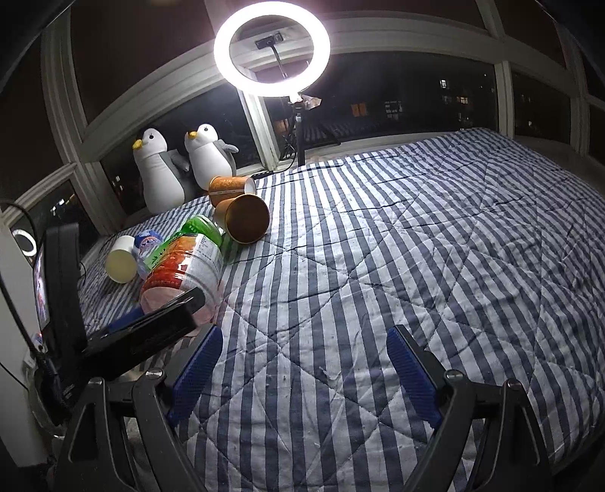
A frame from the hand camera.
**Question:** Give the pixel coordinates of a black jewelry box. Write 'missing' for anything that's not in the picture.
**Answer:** missing

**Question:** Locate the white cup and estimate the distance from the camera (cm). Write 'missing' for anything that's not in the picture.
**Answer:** (x=121, y=259), 35.4 centimetres

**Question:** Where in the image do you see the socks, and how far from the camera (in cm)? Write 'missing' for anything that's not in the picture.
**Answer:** missing

